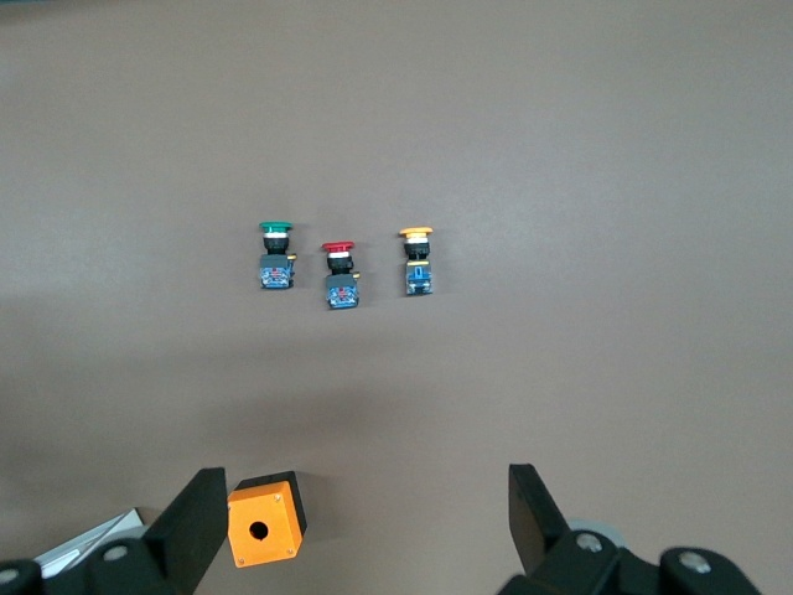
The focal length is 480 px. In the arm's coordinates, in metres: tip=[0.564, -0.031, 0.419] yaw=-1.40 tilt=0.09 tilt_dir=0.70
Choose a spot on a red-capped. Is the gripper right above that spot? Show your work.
Red-capped: at (335, 247)
Spot straight below the gripper: (403, 333)
Gap right in the image ≈ -0.077 m
Gap up in the image ≈ 0.106 m
Image right, in the arm's axes = (cos(yaw), sin(yaw)) = (cos(-1.40), sin(-1.40)) = (0.170, -0.985)
Image up, in the arm's axes = (-sin(yaw), cos(yaw)) = (0.985, 0.170)
Move = gap right × image right + gap up × image up = -0.077 × (0.170, -0.985) + 0.106 × (0.985, 0.170) = (0.091, 0.094) m
Goal = tip + move = (0.564, -0.031) + (0.091, 0.094) = (0.655, 0.063) m
Length of the move = √(0.091² + 0.094²) = 0.131 m
Lined up (within 0.02 m)? 0.131 ≥ 0.02, so no
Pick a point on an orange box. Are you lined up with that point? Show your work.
Orange box: at (265, 507)
Spot straight below the gripper: (403, 333)
Gap right in the image ≈ -0.159 m
Gap up in the image ≈ -0.192 m
Image right, in the arm's axes = (cos(yaw), sin(yaw)) = (cos(-1.40), sin(-1.40)) = (0.170, -0.985)
Image up, in the arm's axes = (-sin(yaw), cos(yaw)) = (0.985, 0.170)
Move = gap right × image right + gap up × image up = -0.159 × (0.170, -0.985) + (-0.192) × (0.985, 0.170) = (-0.216, 0.124) m
Goal = tip + move = (0.564, -0.031) + (-0.216, 0.124) = (0.348, 0.093) m
Length of the move = √((-0.216)² + 0.124²) = 0.249 m
Lined up (within 0.02 m)? 0.249 ≥ 0.02, so no
